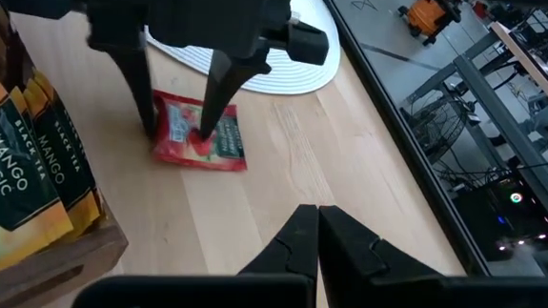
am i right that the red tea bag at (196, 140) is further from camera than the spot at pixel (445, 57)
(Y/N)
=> N
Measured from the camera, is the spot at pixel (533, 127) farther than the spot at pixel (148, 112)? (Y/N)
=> Y
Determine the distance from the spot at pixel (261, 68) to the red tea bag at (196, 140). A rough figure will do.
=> 75 millimeters
